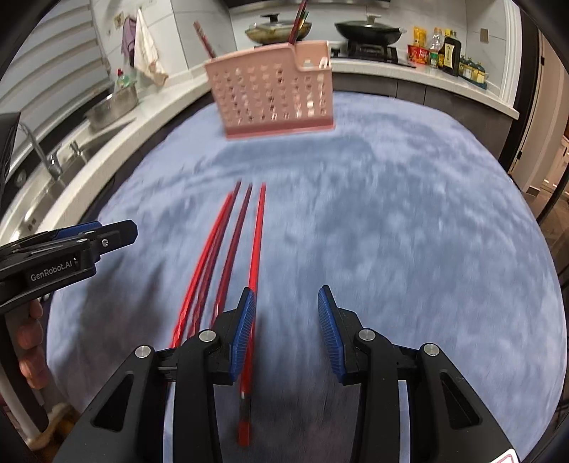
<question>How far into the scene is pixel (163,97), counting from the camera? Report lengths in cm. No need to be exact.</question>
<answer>~57 cm.</answer>
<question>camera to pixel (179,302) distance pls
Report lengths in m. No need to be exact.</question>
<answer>~0.17 m.</answer>
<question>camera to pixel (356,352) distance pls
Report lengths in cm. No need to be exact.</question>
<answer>~7 cm.</answer>
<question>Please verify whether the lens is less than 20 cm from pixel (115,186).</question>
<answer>No.</answer>
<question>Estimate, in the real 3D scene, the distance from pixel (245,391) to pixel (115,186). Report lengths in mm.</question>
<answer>~458 mm.</answer>
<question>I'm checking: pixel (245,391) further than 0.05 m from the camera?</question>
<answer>Yes.</answer>
